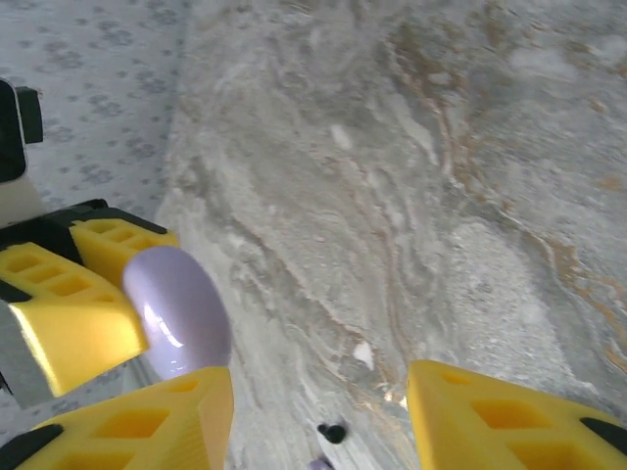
is the point at x=458, y=238 further away than 13 centimetres from cam
a. Yes
b. No
-> a
What distance is the point at x=428, y=89 from the camera at?
a. 26.2 centimetres
b. 109.6 centimetres
c. 53.5 centimetres
-> a
I need to know if the point at x=324, y=351 is closer than 60 centimetres to the camera.
a. No
b. Yes
-> b
